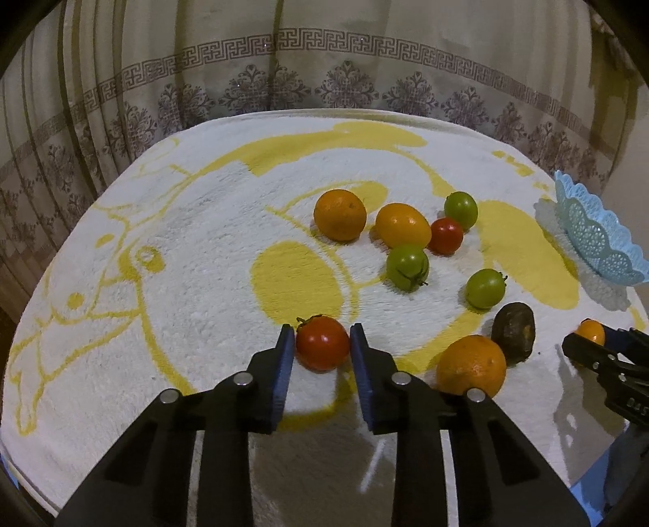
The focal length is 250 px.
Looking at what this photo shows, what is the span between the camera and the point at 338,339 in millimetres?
117

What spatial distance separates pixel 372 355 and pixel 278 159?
0.807 feet

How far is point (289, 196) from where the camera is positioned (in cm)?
22.1

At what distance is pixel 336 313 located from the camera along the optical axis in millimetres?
146

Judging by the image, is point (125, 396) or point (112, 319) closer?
point (125, 396)

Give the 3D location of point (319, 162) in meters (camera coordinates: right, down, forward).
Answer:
(-0.003, -0.120, 0.268)

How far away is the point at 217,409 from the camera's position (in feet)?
0.20

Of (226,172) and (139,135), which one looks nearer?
(226,172)

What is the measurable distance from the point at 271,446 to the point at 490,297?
15.6cm

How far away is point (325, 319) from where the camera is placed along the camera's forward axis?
0.12 metres

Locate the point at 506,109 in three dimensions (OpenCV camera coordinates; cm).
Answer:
(49.3, -42.1, 42.5)

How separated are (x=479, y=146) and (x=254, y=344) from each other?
47.4 centimetres

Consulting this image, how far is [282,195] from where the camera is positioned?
22.1 cm

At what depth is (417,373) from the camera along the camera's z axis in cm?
12.2

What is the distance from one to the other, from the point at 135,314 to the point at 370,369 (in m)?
0.15

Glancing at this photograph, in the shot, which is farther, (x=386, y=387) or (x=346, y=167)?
(x=346, y=167)

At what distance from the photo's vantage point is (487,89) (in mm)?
394

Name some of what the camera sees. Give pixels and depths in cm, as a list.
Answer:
- orange [340, 215]: 17.0 cm
- dark fruit [514, 333]: 11.0 cm
- small red tomato [446, 235]: 17.3 cm
- green tomato [407, 267]: 14.5 cm
- yellow fruit [402, 225]: 16.5 cm
- counter [195, 227]: 18.7 cm
